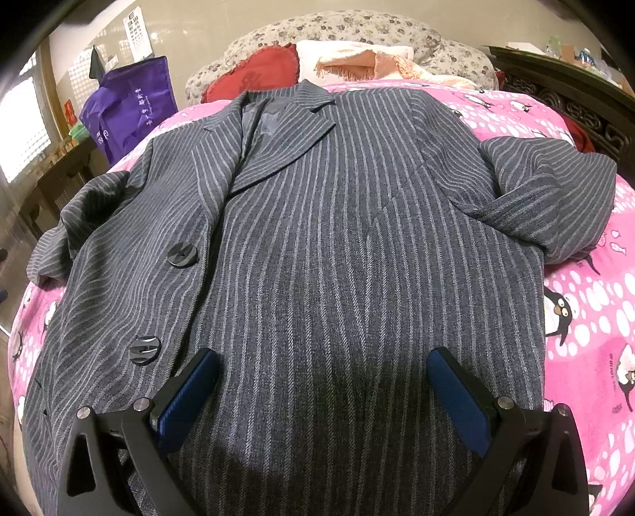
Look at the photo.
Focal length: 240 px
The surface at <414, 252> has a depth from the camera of 12.2 centimeters.
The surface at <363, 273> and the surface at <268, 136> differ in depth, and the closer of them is the surface at <363, 273>.
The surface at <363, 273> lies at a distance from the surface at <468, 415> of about 8.0 centimeters.
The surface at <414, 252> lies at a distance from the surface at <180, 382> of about 12.4 centimeters.
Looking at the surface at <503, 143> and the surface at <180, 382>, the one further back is the surface at <503, 143>.
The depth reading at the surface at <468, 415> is 6.1 centimeters.
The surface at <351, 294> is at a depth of 11.2 centimeters.
